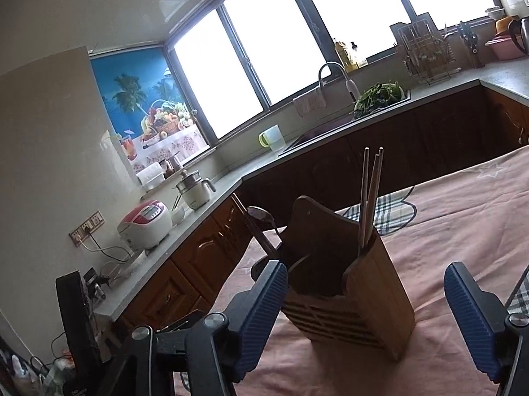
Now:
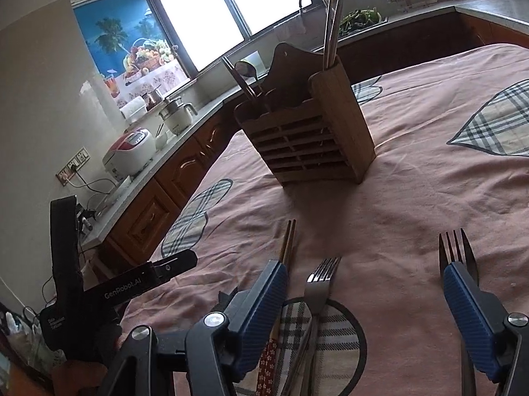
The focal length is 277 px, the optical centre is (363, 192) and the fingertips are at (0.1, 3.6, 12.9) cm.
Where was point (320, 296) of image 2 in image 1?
out of view
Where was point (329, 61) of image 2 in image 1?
[365, 237]
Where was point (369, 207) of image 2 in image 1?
out of view
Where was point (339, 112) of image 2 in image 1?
[377, 300]
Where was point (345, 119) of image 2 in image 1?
[384, 303]
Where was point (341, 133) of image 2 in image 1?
[379, 323]
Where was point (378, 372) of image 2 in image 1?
out of view
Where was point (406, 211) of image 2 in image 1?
out of view
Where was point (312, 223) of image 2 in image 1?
out of view
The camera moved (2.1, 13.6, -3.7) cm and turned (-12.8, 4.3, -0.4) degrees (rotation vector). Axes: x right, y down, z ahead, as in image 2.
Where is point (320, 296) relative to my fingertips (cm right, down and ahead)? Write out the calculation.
Same point in image 1: out of view, so can't triangulate
Estimated depth ≈ 22.2 cm
Right of the camera ≈ -3.7 cm
Down from the camera ≈ 8.9 cm
From the fingertips = (right, down, depth) - fingertips = (-3.7, 8.9, 22.2) - (0.1, 3.6, 12.9) = (-3.8, 5.3, 9.3) cm
Is that point where the fingertips would close? no
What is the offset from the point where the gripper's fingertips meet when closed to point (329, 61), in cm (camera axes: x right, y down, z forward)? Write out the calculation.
Same point in image 1: (365, 237)
Lens distortion: too large to triangulate
Estimated depth ≈ 28.8 cm
Right of the camera ≈ -3.9 cm
Down from the camera ≈ -14.9 cm
From the fingertips = (right, down, depth) - fingertips = (-3.9, -14.9, 28.8) - (0.1, 3.6, 12.9) = (-4.0, -18.5, 15.9) cm
Is that point where the fingertips would close? no
